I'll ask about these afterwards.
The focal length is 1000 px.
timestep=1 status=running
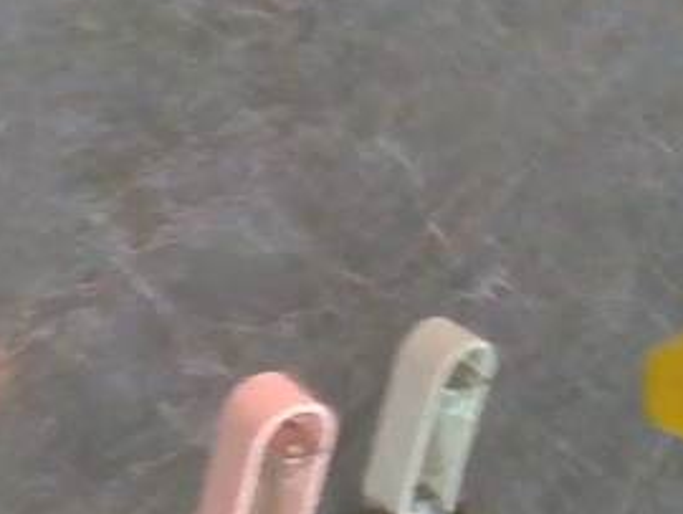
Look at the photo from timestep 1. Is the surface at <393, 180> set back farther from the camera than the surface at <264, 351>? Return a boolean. true
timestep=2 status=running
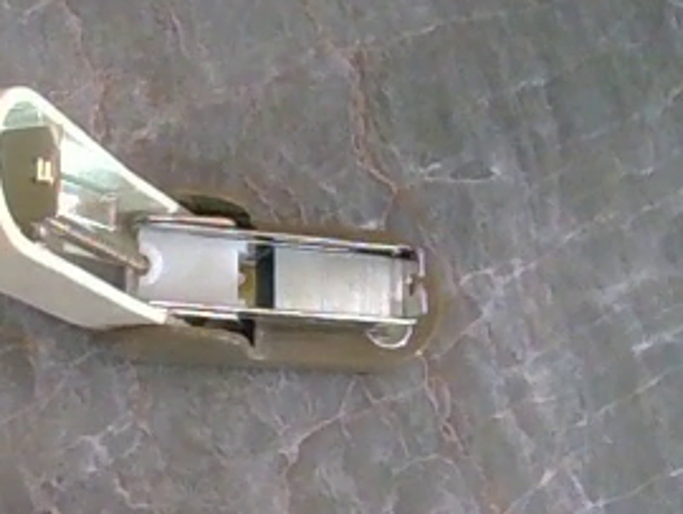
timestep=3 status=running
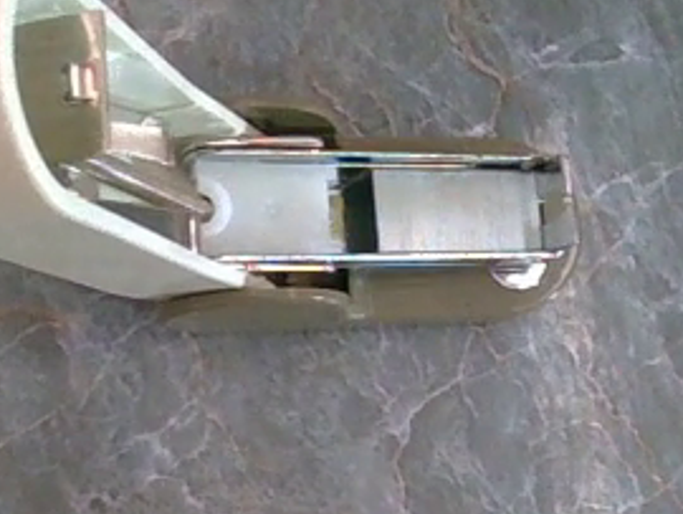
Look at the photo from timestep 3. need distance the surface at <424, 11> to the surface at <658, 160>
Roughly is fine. That's roughly 5 centimetres.
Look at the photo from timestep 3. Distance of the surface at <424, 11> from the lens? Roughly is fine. Roughly 17 centimetres.
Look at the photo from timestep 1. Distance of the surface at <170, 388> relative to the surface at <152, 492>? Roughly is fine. About 4 centimetres apart.
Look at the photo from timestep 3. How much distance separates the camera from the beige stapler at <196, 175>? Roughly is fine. Roughly 13 centimetres from the viewpoint.
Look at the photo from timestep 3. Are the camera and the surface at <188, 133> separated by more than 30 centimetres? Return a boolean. false
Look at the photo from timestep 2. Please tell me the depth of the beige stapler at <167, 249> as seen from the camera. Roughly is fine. 17 centimetres, roughly.
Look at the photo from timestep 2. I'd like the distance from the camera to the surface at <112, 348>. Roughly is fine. Approximately 18 centimetres.
